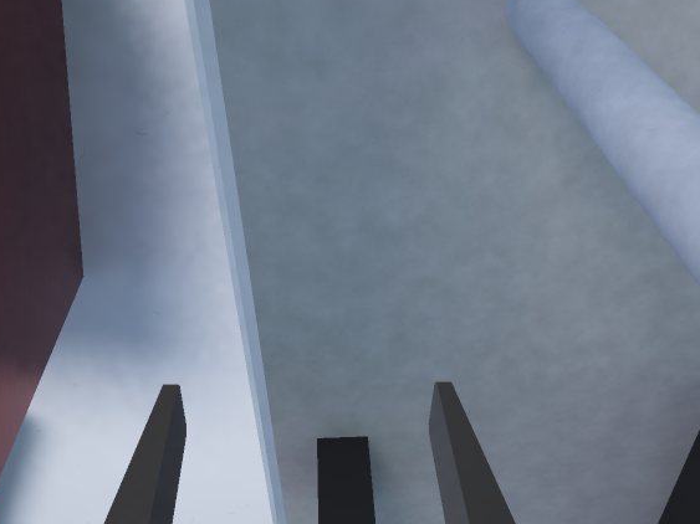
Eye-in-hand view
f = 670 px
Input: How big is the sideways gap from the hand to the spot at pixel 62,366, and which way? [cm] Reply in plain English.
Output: The lateral shift required before the jaws line up with the spot at pixel 62,366 is 9.4cm to the left.
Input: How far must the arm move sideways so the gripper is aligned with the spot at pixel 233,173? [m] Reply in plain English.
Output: In the left-right direction, the spot at pixel 233,173 is displaced from the claw by 0.025m to the left.
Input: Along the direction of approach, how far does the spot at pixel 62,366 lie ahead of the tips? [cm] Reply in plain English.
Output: The approach-axis offset between the TCP and the spot at pixel 62,366 is 9.7cm.
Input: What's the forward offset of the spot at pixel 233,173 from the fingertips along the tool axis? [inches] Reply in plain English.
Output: Along the gripper's pointing direction, the spot at pixel 233,173 lies ahead of the fingertips by 4.7in.
